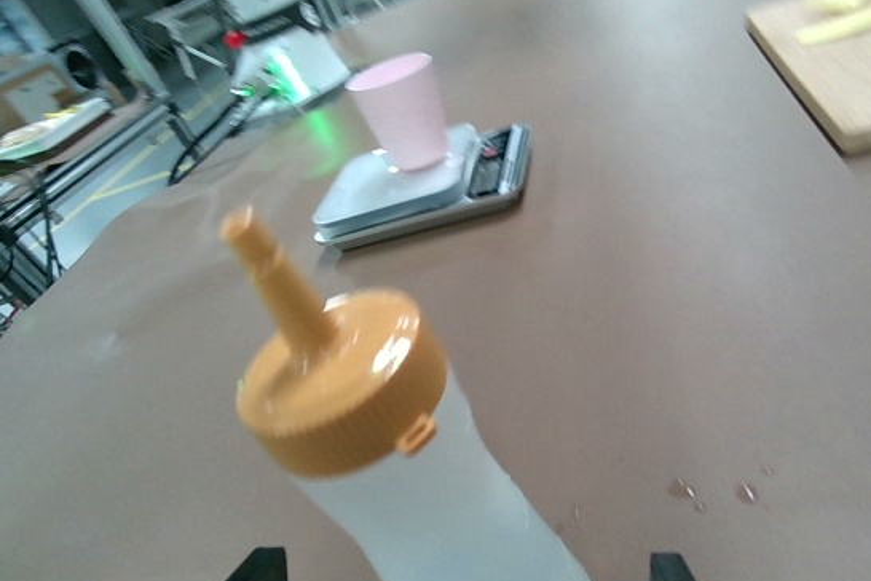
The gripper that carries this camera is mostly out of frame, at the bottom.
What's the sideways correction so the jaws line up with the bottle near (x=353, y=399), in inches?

1.0in to the left

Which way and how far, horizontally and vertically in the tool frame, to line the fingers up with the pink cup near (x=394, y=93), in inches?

3.4in to the left, 8.8in up

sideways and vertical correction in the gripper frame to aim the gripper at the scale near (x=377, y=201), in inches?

4.2in to the left, 5.4in up

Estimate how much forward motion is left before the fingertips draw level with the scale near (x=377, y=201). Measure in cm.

around 40.6cm

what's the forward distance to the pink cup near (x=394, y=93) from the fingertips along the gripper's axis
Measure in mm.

around 381mm

